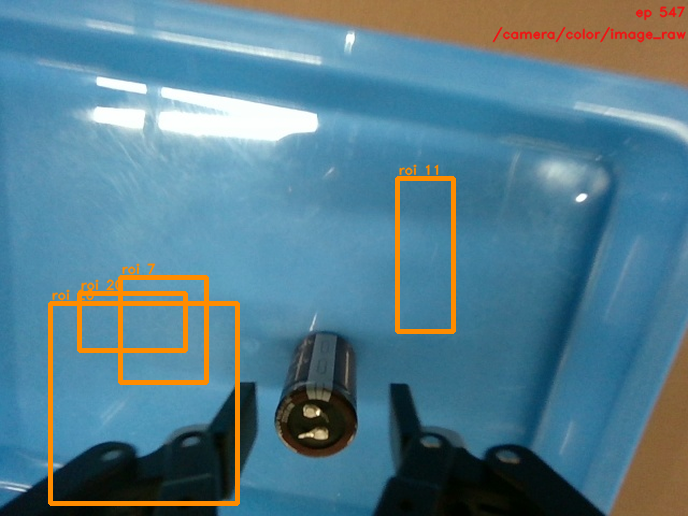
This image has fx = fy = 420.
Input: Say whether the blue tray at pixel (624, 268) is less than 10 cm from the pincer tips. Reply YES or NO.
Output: NO
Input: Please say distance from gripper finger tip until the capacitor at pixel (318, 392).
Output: 2.4 cm
